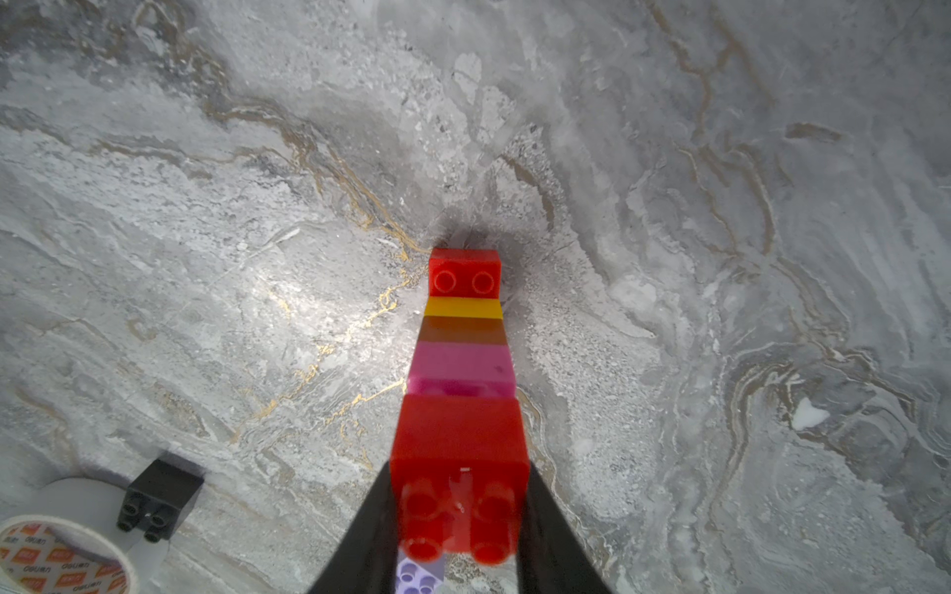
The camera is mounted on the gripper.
In image coordinates where y increases downward, which object has the bigger y value: the pink brick at (453,368) or the red lego brick at (463,271)?

The pink brick

If the image is revealed gradually from the bottom up, which of the red lego brick at (463,271) or the pink brick at (453,368) appears first?

The pink brick

